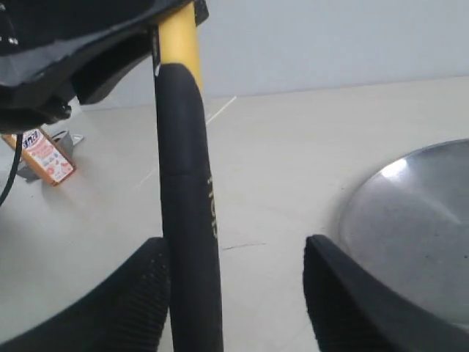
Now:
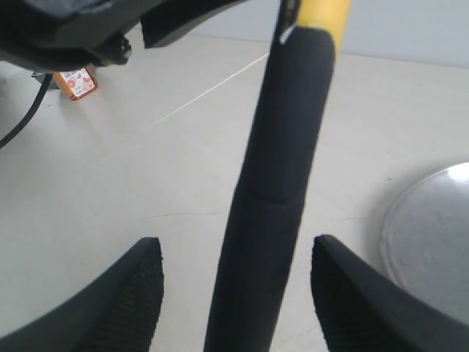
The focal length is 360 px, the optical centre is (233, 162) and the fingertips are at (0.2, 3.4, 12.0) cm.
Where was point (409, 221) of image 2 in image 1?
[362, 219]
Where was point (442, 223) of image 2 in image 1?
[390, 214]
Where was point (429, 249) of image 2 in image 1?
[381, 240]
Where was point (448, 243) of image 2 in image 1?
[396, 231]
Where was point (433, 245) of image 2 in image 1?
[384, 236]
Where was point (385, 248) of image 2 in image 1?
[345, 248]
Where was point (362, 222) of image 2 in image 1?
[324, 231]
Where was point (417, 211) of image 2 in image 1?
[367, 209]
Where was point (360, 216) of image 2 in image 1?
[321, 226]
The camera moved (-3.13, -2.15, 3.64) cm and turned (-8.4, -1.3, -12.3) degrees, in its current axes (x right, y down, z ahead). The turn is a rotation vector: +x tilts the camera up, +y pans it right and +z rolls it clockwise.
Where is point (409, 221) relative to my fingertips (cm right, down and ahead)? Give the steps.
Match in image 1: (362, 219)
Lens distortion: small
Corrected for the turn = (362, 219) rotated by (8.4, 1.3, 12.3) degrees = (359, 193)
Parallax in x = 359 − 409 = -50 px
Pixels from centre = 359 − 233 = 126 px
Depth = (focal length × move right − pixels from centre × move ahead) ÷ parallax = (360 × (-3.13) − 126 × 3.64) ÷ (-50) = (-1126.8 − 458.64) ÷ (-50) = -1585.44 ÷ (-50) = 31.7 cm
Right of the camera ≈ 15.4 cm
Down from the camera ≈ 5.1 cm
Offset = (right, down, depth) − fingertips = (15.4, 5.1, 31.7) − (0.2, 3.4, 12.0) = (15.2, 1.7, 19.7) cm
If I closed now, would that point be between the fingertips? no
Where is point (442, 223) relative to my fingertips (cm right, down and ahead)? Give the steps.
Match in image 1: (390, 214)
Lens distortion: small
Corrected for the turn = (390, 214) rotated by (8.4, 1.3, 12.3) degrees = (388, 194)
Parallax in x = 388 − 442 = -54 px
Pixels from centre = 388 − 233 = 155 px
Depth = (focal length × move right − pixels from centre × move ahead) ÷ parallax = (360 × (-3.13) − 155 × 3.64) ÷ (-54) = (-1126.8 − 564.2) ÷ (-54) = -1691 ÷ (-54) = 31.3 cm
Right of the camera ≈ 18.0 cm
Down from the camera ≈ 5.2 cm
Offset = (right, down, depth) − fingertips = (18.0, 5.2, 31.3) − (0.2, 3.4, 12.0) = (17.8, 1.8, 19.3) cm
If I closed now, would that point be between the fingertips? no
